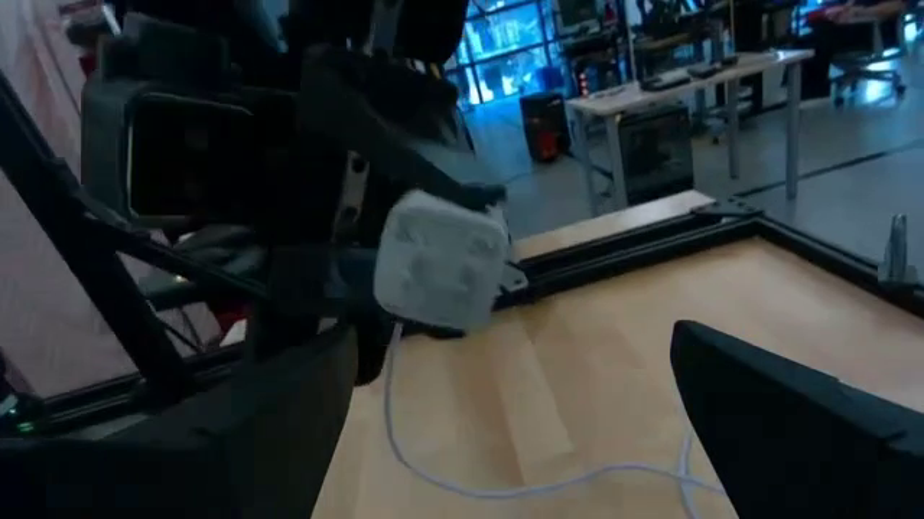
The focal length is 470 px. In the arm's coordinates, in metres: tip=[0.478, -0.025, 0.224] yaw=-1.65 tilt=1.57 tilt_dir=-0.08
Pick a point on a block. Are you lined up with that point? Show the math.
Block: pixel (441, 260)
Where the gripper would land if lowered straight down: below the picture
Error right in the picture ≈ -0.014 m
Error up in the picture ≈ 0.019 m
Picture right, in the arm's axes = (cos(yaw), sin(yaw)) = (cos(-1.65), sin(-1.65)) = (-0.079, -0.997)
Picture up, in the arm's axes = (-sin(yaw), cos(yaw)) = (0.997, -0.079)
Move = error right · picture right + error up · picture up = -0.014 · (-0.079, -0.997) + 0.019 · (0.997, -0.079) = (0.020, 0.012) m
Goal = tip + move = (0.478, -0.025) + (0.020, 0.012) = (0.498, -0.013) m
Distance to move = √(0.020² + 0.012²) = 0.023 m
Lined up (within 0.02 m)? 0.023 ≥ 0.02, so no
